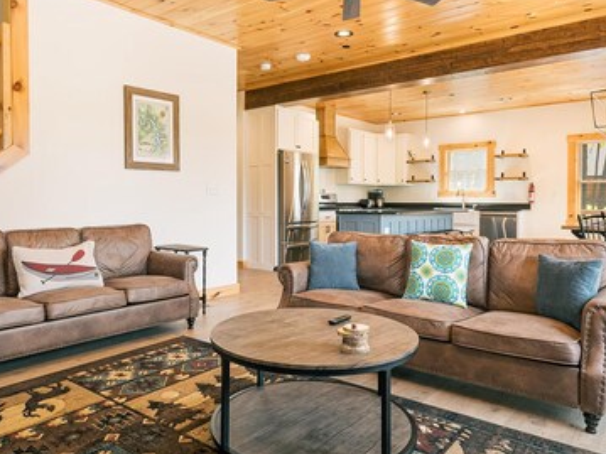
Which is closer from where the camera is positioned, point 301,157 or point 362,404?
point 362,404

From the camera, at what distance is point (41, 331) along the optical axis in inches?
126

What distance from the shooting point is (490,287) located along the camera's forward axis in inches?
133

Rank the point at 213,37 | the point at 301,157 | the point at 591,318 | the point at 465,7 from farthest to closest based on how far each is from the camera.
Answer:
the point at 301,157 → the point at 213,37 → the point at 465,7 → the point at 591,318

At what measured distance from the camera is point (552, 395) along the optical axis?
8.57 feet

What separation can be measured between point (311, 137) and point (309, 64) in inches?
72.0

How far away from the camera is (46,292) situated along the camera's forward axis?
343cm

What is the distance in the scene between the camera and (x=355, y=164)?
8978mm

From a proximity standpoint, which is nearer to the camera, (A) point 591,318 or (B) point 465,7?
(A) point 591,318

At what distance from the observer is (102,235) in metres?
4.11

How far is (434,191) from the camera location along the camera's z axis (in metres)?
10.1

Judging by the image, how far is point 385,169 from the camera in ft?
32.2

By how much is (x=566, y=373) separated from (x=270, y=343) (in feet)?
5.03

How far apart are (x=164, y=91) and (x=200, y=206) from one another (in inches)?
50.1

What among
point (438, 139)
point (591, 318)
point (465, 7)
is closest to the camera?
point (591, 318)

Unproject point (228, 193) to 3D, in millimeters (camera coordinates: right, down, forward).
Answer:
(-874, -409, 5606)

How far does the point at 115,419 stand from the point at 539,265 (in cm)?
258

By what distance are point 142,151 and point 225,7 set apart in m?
1.58

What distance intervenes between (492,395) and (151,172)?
3.55 m

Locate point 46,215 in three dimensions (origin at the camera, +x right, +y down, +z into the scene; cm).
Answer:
(-218, -11, 403)

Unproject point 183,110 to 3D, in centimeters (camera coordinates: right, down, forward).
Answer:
(-128, -125, 503)

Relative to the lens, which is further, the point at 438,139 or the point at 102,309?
the point at 438,139

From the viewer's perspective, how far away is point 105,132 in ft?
14.4
